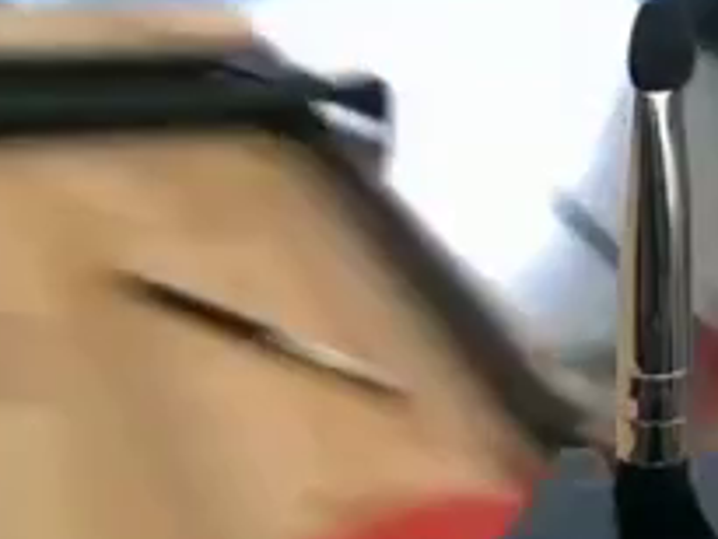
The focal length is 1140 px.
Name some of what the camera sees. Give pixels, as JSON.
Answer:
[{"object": "brush", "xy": [653, 222]}]

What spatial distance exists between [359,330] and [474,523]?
15.2 centimetres

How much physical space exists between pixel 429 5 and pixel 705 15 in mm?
825

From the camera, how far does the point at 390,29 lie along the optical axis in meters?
3.137

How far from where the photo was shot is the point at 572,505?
8.8 cm

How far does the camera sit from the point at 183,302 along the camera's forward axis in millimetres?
525

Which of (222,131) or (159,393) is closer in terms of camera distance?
(159,393)

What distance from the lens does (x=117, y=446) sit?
0.446 meters

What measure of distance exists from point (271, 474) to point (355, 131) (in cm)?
27.9

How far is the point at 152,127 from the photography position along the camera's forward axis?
0.656m

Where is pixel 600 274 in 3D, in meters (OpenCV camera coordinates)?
(0.480, 0.010, 2.210)

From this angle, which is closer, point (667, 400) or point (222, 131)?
point (667, 400)

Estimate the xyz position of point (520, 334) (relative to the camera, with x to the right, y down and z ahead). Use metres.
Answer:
(0.073, 0.029, 0.507)

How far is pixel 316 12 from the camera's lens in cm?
314.9

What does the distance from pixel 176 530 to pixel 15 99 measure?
0.305 meters

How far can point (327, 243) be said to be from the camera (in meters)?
0.584

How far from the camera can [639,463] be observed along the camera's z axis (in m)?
0.097
